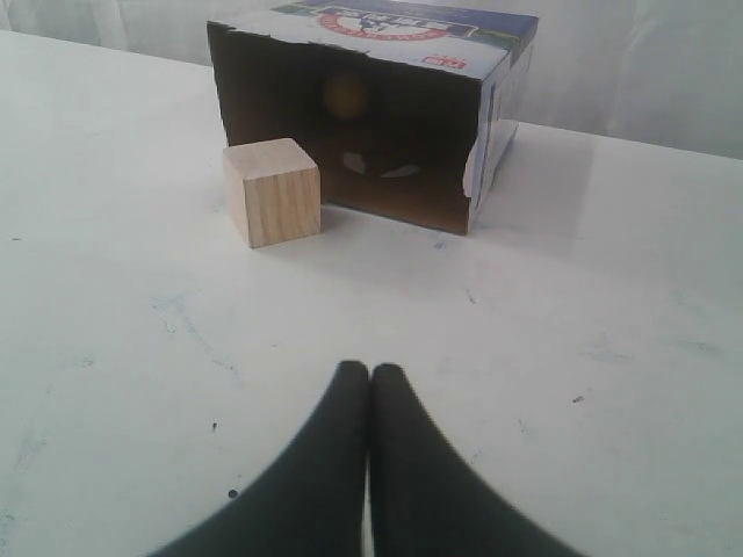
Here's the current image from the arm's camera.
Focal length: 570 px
To line the tool tip up with the cardboard box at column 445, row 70, do you move up or down in the image?
up
To line the tool tip up with the yellow tennis ball, do you move up or down in the image?
up
Is the cardboard box on the left or right of the gripper as seen in the photo?
right
depth from camera for the pale wooden cube
~42.3 cm
Robot, how far forward along the approach axis is the cardboard box from your fingertips?
~33.1 cm
